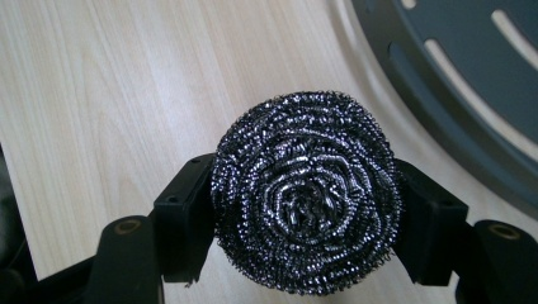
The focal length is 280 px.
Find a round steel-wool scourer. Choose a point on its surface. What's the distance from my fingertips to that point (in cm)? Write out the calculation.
Where the fingertips would meet: at (290, 167), depth ~ 11.2 cm
Round steel-wool scourer: at (305, 195), depth ~ 6.2 cm
Forward = object depth - fingertip depth = 6.2 - 11.2 = -5.0 cm
Right of the fingertips ~ -0.1 cm
Down from the fingertips ~ 0.3 cm
Total distance = sqrt(forward**2 + right**2 + down**2) = sqrt((-5.0)**2 + (-0.1)**2 + 0.3**2) = 5.0 cm
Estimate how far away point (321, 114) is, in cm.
6.4
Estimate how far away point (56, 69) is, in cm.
17.4
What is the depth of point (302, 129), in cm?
6.3
